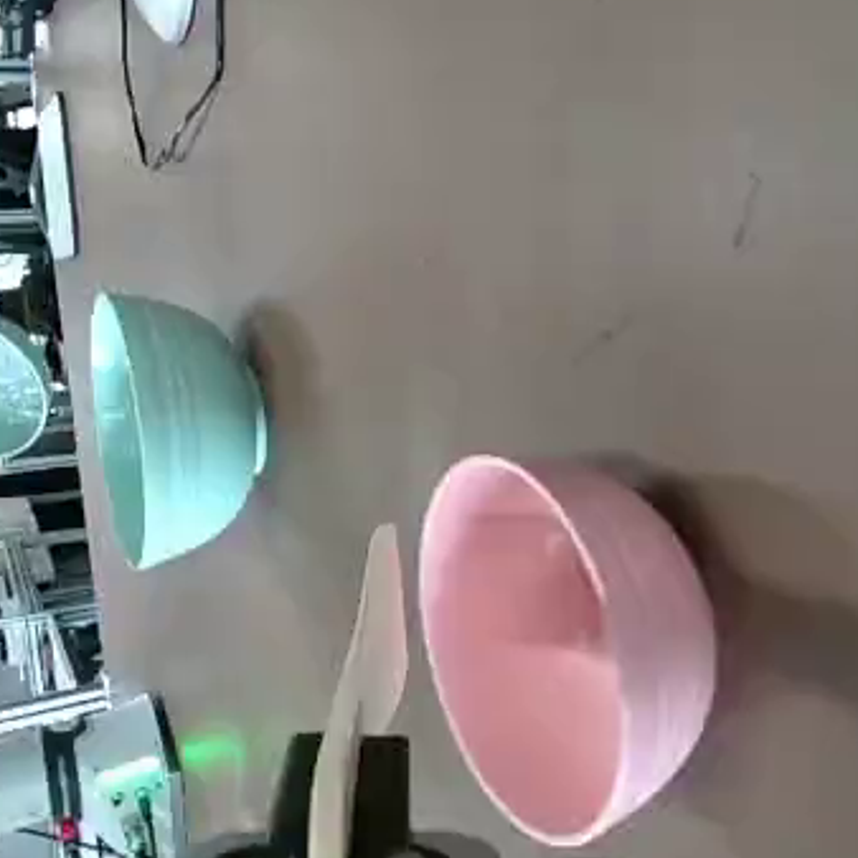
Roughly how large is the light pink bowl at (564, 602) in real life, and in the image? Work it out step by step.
True span: about 11.0 cm
Edge pixels: (567, 465), (567, 846)
Span in the image = 846 - 465 = 381 px
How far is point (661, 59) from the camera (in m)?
0.291
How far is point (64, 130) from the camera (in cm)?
142.6
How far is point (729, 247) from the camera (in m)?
0.275
